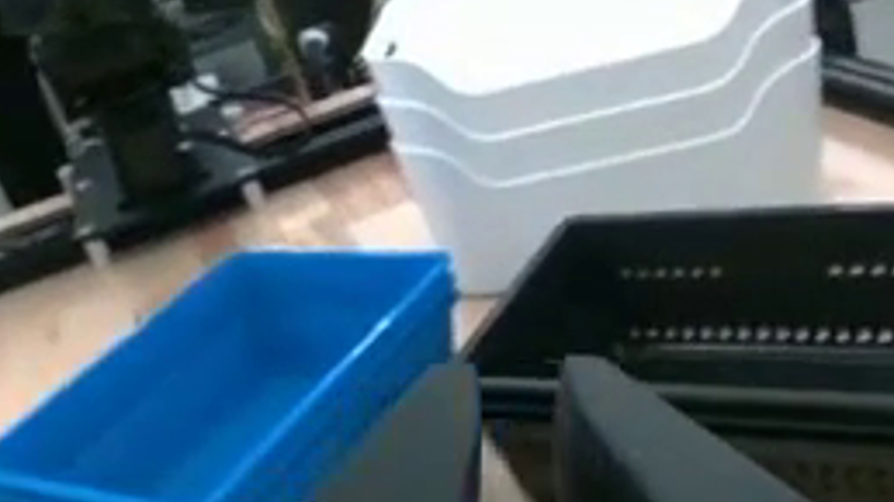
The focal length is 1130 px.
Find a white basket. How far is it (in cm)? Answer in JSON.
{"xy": [750, 164], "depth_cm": 50.9}
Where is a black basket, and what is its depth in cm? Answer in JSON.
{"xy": [809, 320], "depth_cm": 39.0}
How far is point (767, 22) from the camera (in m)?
0.481
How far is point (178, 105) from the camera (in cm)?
78.0
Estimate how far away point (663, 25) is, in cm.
49.1
